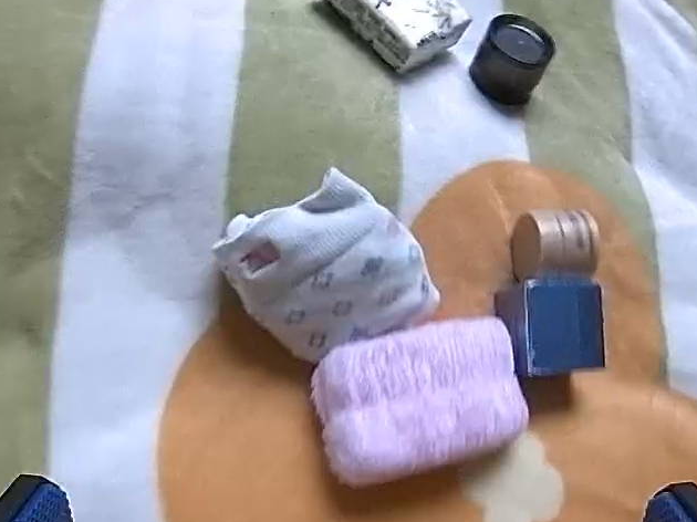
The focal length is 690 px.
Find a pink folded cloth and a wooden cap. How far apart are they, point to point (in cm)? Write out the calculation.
Pink folded cloth: pixel (420, 400), depth ≈ 24.5 cm
Wooden cap: pixel (554, 244), depth ≈ 27.6 cm
Gap in the image plane ≈ 8.3 cm
Depth gap = 27.6 - 24.5 = 3.1 cm
Straight-line distance = sqrt(gap in the image plane^2 + depth gap^2) = sqrt(8.3^2 + 3.1^2) = 8.9 cm
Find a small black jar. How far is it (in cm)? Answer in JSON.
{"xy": [511, 56], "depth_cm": 30.2}
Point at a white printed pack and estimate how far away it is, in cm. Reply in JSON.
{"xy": [391, 2], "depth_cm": 29.5}
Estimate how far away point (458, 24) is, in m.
0.306
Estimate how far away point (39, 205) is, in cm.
25.5
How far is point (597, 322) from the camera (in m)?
0.276
